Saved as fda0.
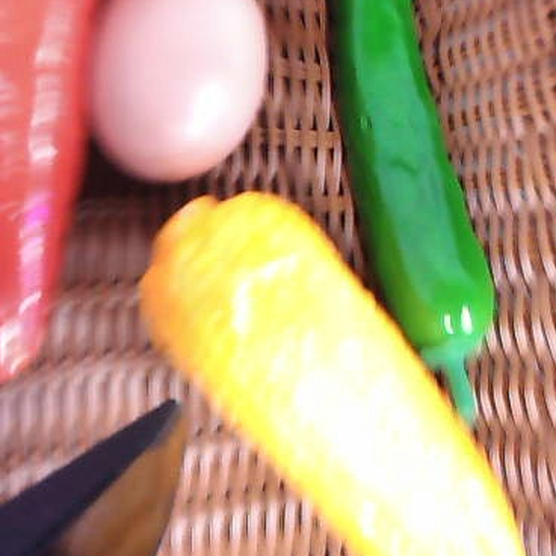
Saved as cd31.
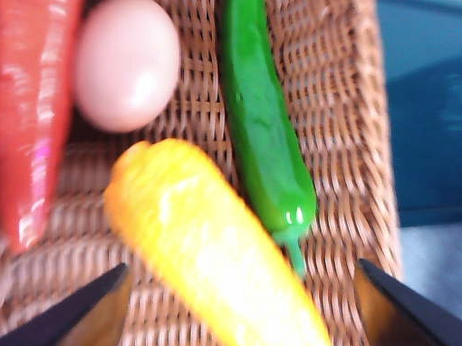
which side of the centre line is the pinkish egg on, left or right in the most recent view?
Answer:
Left.
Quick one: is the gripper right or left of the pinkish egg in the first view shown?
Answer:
Right.
